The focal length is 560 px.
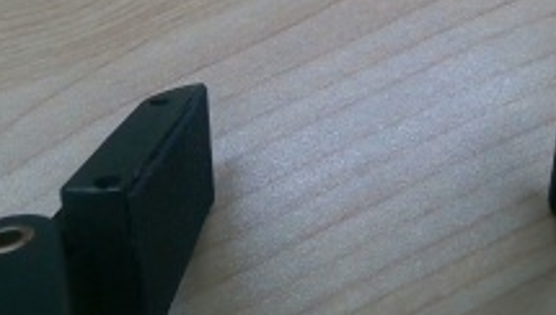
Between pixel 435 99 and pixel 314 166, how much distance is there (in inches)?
1.16

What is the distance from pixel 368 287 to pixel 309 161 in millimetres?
26

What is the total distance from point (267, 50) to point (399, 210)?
0.04 m

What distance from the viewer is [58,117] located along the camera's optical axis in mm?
119

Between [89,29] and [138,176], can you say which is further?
[89,29]

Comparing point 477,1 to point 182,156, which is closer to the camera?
point 182,156

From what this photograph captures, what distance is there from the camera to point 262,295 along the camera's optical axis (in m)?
0.10

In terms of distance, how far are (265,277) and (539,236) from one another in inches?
2.00

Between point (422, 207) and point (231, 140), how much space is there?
0.04 m

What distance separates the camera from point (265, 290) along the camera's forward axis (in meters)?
0.10

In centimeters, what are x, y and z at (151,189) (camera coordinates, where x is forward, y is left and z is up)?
(7.0, 1.5, -0.4)

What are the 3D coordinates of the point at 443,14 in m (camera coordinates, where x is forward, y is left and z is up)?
(0.123, -0.038, 0.033)

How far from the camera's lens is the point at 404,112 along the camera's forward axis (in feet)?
0.37

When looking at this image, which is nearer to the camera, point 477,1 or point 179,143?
point 179,143

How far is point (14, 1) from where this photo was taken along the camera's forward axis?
132 mm

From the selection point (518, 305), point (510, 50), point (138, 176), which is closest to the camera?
point (138, 176)

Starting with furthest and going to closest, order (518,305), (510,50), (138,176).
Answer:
1. (510,50)
2. (518,305)
3. (138,176)

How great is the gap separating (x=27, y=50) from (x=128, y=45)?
0.02 meters

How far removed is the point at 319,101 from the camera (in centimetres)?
11.6

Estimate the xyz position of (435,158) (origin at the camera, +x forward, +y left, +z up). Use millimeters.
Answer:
(109, -31, 0)

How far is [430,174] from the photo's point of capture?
108 mm

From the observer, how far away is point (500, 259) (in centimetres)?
10.1

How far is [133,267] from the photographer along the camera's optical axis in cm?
6.8
